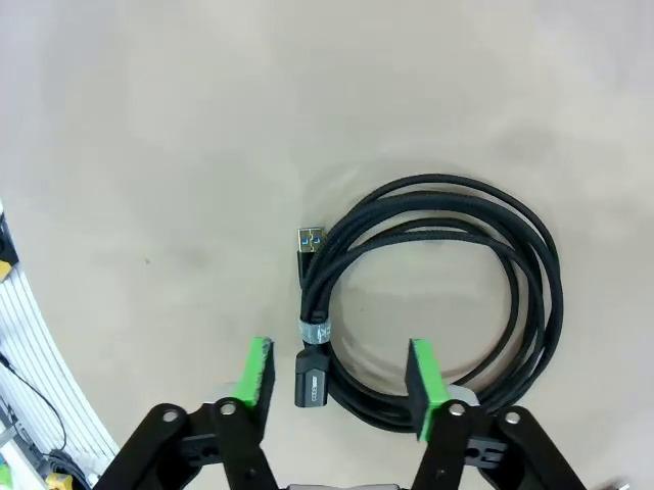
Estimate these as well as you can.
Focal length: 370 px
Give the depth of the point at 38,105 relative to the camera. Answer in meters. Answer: The z-distance from the camera to the point at 38,105 is 0.191 m.
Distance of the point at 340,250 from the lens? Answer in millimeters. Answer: The z-distance from the camera to the point at 340,250 is 186 mm.
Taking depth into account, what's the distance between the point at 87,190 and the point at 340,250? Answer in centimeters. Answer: The estimated distance from the point at 340,250 to the point at 87,190 is 17.1 cm.
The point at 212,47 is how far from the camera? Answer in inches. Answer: The point at 212,47 is at a depth of 6.7 in.
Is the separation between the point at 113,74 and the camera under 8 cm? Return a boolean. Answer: False
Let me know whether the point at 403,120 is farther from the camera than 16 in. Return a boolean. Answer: False
